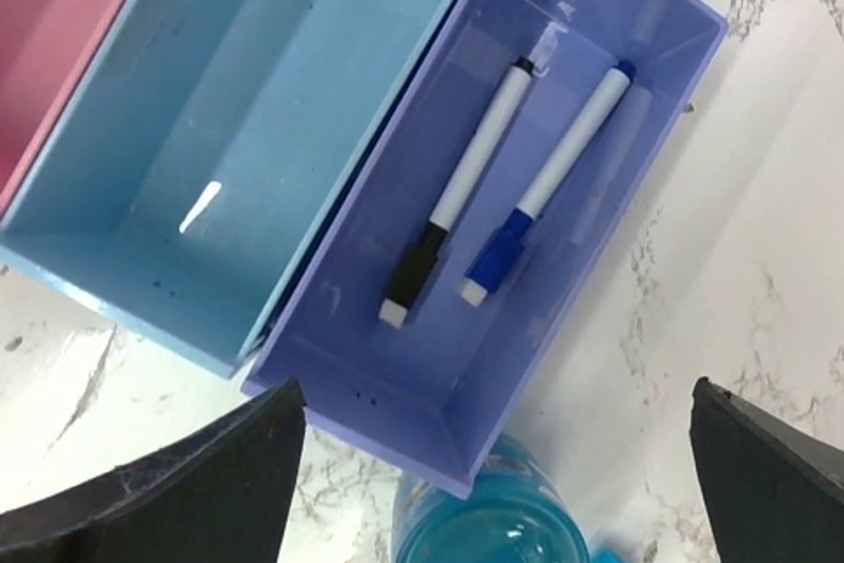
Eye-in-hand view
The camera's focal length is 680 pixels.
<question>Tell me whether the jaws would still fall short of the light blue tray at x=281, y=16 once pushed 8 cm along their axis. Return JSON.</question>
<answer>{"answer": true}</answer>
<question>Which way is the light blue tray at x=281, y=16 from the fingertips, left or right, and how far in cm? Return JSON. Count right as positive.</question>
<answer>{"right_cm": -8.0}</answer>
